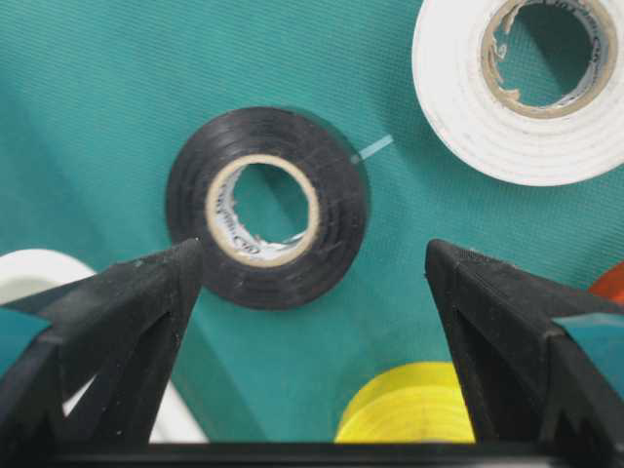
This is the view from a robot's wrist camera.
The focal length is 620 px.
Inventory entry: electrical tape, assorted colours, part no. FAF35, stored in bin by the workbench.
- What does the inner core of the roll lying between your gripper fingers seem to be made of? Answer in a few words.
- Cardboard, with printing on it.
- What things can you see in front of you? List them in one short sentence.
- I can see black, white and yellow rolls of tape, part of a red object, and another white round object on a teal surface, along with my gripper fingers.
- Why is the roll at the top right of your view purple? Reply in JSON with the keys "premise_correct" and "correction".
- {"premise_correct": false, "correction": "The roll at the top right is white, not purple."}
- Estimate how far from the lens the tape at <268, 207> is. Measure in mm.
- 223 millimeters.
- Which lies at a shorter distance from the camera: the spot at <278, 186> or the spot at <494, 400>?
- The spot at <494, 400>.
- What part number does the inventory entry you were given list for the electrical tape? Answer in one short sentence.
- The part number listed for the electrical tape is FAF35.
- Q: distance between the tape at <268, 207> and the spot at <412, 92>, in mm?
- 64 millimeters.
